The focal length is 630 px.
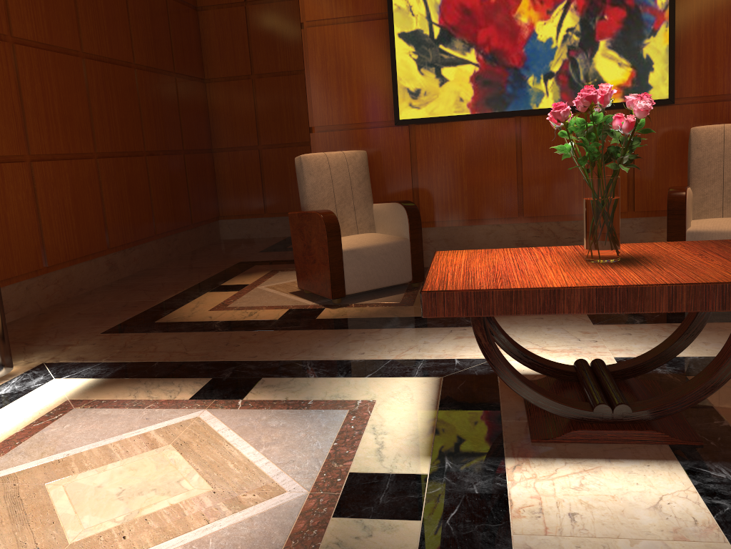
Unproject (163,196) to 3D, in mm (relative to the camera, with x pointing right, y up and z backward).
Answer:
(-2001, 518, -6277)

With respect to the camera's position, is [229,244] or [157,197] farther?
[229,244]

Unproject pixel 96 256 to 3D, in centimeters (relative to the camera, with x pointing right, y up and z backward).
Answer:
(-220, -6, -518)

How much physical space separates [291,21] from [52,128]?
3.27 meters

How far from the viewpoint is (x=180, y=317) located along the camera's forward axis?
400cm

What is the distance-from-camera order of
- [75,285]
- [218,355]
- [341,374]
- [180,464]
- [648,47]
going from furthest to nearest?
[75,285], [648,47], [218,355], [341,374], [180,464]

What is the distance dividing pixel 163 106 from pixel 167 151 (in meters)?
0.45

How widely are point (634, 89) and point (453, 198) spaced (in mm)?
1496

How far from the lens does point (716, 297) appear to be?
1.78 meters

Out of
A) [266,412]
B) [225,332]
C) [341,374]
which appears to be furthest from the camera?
[225,332]

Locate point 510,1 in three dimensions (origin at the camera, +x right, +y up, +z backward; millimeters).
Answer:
(1039, 1776, -4548)

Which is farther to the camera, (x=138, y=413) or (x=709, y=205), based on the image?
(x=709, y=205)

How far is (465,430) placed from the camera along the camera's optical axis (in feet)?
7.11

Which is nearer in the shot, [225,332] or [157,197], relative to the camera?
[225,332]

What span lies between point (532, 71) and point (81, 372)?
3557 millimetres

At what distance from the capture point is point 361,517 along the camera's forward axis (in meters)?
1.70

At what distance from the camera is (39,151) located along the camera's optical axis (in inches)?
178

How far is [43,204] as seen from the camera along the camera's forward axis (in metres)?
4.55

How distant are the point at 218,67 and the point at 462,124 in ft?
12.0

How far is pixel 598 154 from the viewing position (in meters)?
2.06

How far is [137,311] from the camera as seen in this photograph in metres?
4.26

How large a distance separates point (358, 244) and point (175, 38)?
389 centimetres

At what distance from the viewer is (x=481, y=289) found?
1.90 m
